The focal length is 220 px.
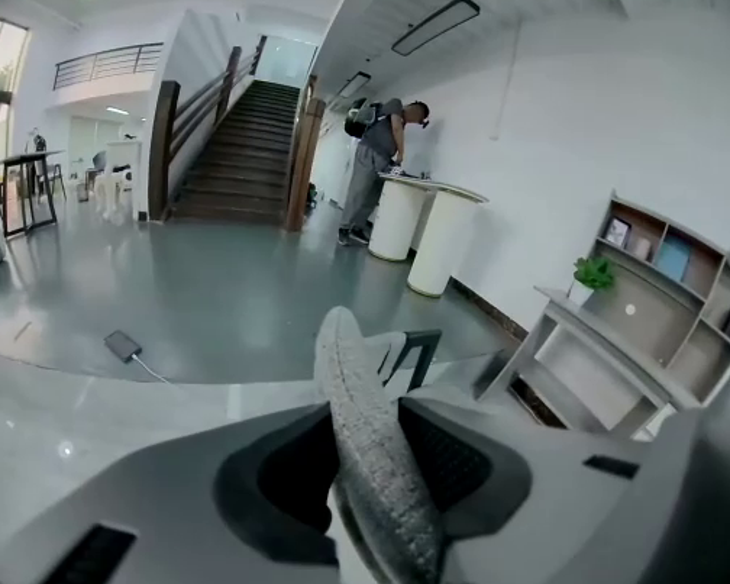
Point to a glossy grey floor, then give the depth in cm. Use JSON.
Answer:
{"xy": [191, 290], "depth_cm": 86.5}

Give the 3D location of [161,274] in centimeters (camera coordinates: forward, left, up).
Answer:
(89.3, 105.7, 9.1)

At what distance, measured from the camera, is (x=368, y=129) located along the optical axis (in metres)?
1.790

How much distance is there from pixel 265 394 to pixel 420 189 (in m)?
1.788

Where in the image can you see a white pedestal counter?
(425, 225)

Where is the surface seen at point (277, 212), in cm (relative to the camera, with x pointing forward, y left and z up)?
(220.7, 95.1, 86.8)

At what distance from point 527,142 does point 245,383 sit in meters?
2.038

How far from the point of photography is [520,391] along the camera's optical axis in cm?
114.1

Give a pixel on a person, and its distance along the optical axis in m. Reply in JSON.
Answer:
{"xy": [378, 161], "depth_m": 1.863}

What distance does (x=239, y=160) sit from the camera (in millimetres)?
2349

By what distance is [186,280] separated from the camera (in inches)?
36.05

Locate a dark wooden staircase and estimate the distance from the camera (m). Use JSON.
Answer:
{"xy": [235, 161], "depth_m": 2.308}

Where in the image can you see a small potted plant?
[596, 274]

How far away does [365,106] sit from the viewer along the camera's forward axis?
5.535 feet

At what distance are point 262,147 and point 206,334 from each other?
307.8 cm

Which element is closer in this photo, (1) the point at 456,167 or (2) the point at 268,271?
(2) the point at 268,271

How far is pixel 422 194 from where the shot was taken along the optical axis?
1.772 meters

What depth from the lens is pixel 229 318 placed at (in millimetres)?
791

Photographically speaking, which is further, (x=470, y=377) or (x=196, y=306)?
(x=470, y=377)

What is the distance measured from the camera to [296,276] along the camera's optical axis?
1.257 m

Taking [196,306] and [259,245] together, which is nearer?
[196,306]

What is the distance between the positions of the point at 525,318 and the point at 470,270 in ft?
1.885
